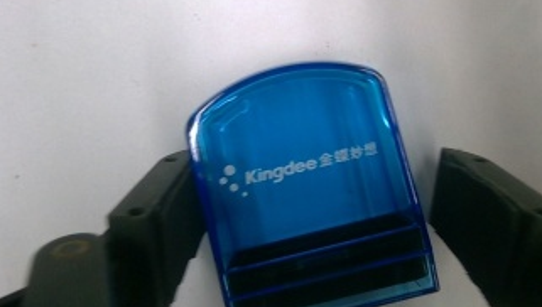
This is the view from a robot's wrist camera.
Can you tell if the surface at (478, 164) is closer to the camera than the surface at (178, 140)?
Yes
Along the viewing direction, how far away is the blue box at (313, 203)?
0.093 meters
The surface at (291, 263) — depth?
0.091 meters
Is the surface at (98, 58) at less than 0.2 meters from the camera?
Yes
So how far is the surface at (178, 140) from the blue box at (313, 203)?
0.043 meters
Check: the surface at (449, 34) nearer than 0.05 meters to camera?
No
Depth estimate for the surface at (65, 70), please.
0.106 meters
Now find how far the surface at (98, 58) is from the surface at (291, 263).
0.077 meters
